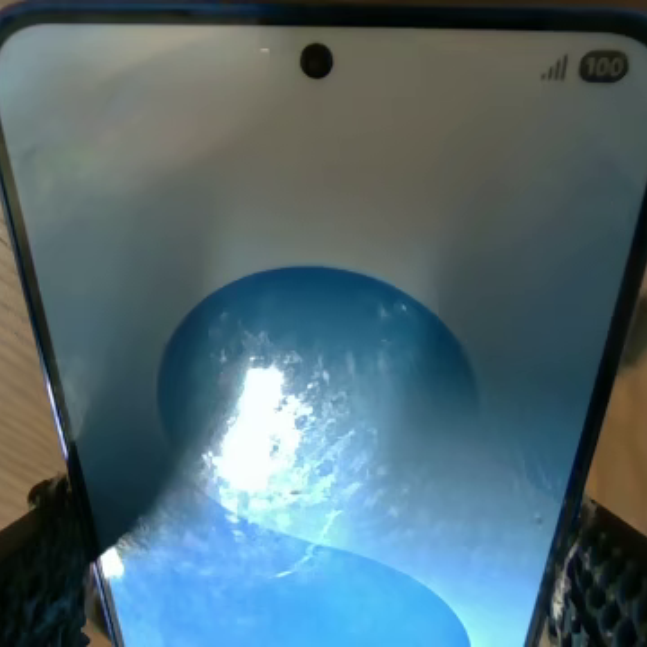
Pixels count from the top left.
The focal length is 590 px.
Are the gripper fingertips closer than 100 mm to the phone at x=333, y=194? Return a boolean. true
